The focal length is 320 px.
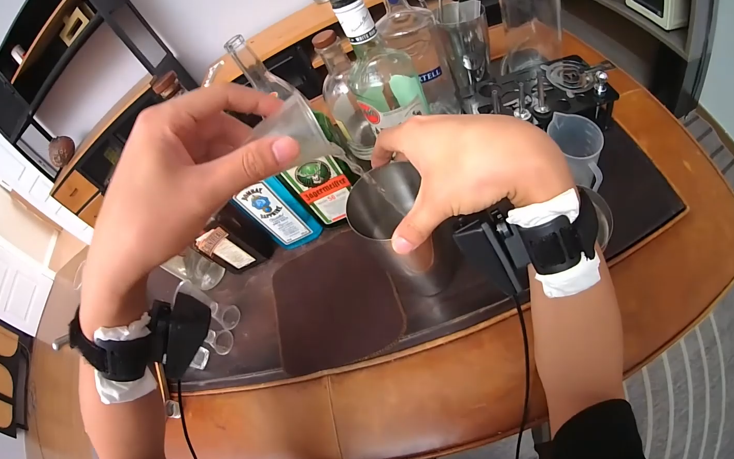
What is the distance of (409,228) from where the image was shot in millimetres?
226

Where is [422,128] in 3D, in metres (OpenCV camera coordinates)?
(0.037, -0.065, 0.199)

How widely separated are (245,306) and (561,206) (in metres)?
0.461

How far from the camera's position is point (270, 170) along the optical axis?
0.164m

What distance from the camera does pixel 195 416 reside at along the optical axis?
39.2cm

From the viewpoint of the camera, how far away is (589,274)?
0.162 m

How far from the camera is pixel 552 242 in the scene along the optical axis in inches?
6.40

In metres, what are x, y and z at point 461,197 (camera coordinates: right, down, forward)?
(0.057, -0.019, 0.185)

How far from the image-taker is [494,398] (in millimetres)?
287

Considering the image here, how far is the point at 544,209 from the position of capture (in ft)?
0.525

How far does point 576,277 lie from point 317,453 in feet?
1.113

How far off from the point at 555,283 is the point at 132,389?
0.283m

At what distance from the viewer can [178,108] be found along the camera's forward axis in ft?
0.450

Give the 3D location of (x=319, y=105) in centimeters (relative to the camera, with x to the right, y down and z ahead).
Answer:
(-7.4, -19.7, 47.6)

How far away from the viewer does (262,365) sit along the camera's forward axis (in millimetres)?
408
